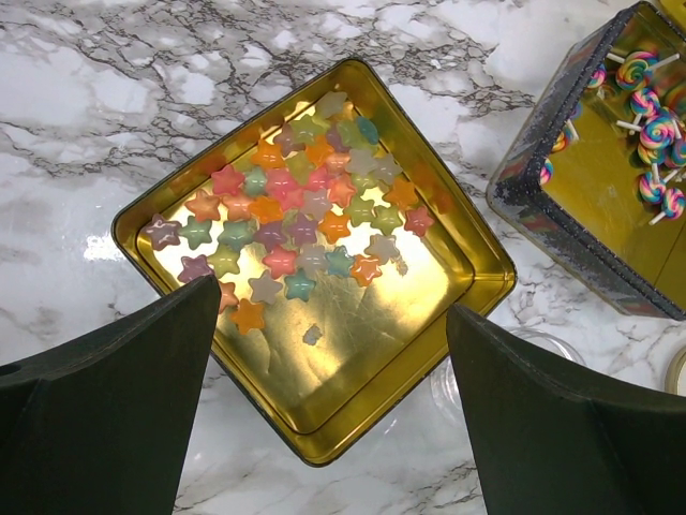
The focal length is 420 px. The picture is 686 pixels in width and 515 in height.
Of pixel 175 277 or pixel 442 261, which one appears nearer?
pixel 175 277

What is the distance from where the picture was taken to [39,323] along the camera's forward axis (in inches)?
9.50

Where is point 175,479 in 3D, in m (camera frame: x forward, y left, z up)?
(0.117, 0.048, -0.061)

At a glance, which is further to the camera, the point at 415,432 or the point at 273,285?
the point at 415,432

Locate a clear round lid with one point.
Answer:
(545, 347)

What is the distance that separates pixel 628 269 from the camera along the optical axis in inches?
11.00

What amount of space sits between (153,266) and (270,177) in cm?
9.0

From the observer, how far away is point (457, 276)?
0.30 metres

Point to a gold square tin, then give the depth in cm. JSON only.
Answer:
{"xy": [472, 291], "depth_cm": 29.5}

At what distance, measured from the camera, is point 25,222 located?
0.24 m

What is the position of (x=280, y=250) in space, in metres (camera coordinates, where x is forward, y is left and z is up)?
(0.271, 0.042, 0.008)

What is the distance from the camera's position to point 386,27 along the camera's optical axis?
30.3 centimetres

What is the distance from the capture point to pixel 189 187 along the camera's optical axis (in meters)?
0.25

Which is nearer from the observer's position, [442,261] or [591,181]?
[442,261]

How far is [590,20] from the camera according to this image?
34.9 centimetres

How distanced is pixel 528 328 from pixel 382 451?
5.66 inches

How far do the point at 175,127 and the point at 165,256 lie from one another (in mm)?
83

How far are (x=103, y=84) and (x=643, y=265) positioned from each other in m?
0.42

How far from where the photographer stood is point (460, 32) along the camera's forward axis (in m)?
0.32
